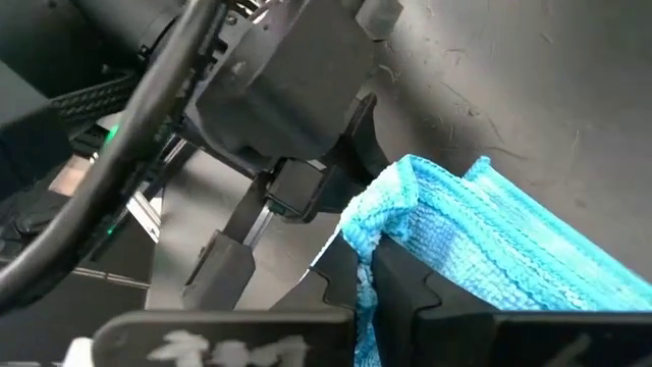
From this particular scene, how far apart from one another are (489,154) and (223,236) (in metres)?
0.145

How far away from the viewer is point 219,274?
0.419 feet

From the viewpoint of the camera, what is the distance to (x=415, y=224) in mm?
119

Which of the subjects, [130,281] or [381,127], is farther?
[130,281]

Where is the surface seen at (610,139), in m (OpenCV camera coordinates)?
(0.127, -0.020, 0.146)

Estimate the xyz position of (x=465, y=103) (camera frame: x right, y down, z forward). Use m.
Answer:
(0.086, -0.051, 0.205)

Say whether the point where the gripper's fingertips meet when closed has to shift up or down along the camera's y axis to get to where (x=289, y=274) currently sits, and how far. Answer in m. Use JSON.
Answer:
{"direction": "down", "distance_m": 0.050}

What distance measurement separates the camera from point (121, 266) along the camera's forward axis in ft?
7.494

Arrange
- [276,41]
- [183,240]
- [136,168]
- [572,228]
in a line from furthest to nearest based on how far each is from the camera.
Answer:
[183,240]
[572,228]
[276,41]
[136,168]

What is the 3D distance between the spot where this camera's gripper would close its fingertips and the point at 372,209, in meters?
0.014

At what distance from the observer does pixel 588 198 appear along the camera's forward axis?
0.144 m

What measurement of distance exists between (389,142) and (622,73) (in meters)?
0.127

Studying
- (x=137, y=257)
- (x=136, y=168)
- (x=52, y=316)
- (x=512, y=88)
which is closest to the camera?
(x=136, y=168)

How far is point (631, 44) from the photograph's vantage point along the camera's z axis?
0.155 metres

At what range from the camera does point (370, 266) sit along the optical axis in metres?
0.089

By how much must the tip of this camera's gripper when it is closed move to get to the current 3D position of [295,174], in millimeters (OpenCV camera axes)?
(-25, -23, 40)

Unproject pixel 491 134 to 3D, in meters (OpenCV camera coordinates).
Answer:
(0.093, -0.029, 0.186)

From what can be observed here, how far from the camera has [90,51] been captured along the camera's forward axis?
11.8cm

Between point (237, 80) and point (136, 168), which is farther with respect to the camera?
point (237, 80)

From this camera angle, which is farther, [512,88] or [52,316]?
[52,316]

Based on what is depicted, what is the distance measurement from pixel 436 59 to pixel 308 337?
0.788 ft

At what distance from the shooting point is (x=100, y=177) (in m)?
0.065

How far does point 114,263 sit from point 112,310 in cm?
31.6

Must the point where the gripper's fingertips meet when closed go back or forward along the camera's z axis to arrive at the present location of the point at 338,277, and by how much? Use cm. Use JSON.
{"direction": "back", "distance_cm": 4.0}

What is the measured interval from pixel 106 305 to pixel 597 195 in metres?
2.600

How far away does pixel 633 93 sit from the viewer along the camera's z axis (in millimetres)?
147
